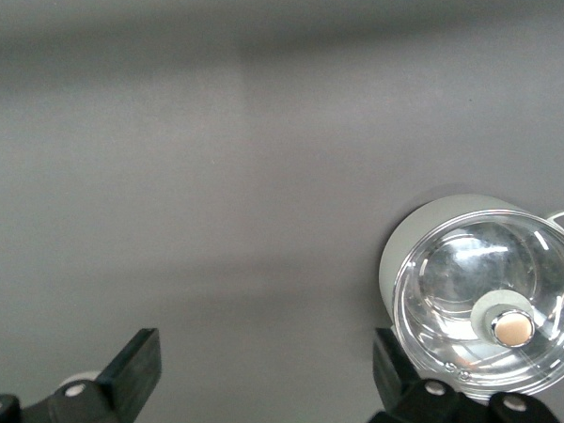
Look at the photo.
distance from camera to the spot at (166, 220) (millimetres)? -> 634mm.
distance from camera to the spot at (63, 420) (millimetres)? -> 94mm.
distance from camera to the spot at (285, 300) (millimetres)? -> 632mm.
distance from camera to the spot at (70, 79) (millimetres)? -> 614mm.
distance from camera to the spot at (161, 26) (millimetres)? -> 580mm.
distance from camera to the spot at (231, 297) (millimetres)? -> 643mm.
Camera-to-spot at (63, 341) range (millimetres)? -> 704mm.
